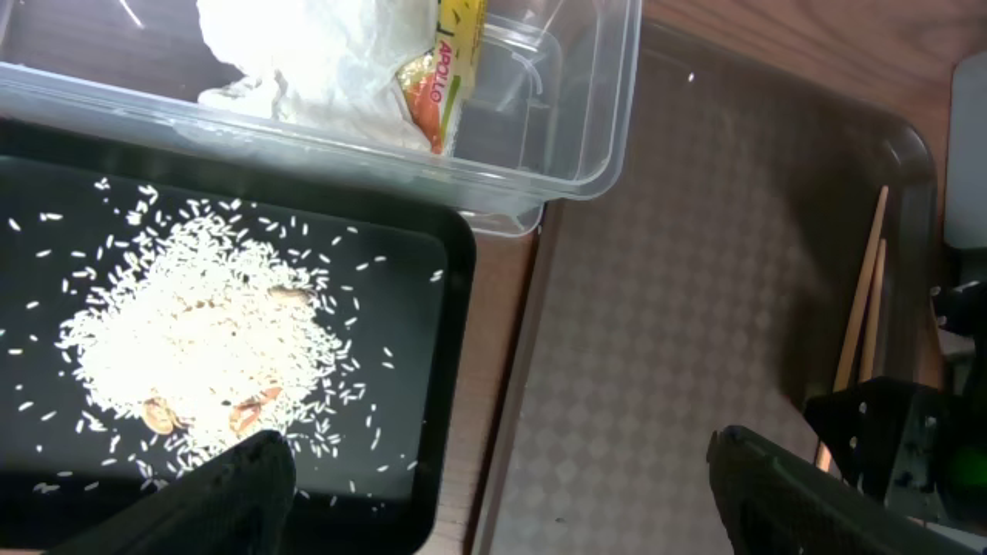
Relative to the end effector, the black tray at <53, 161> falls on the left.
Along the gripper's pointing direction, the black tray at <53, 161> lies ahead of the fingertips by 19 centimeters.
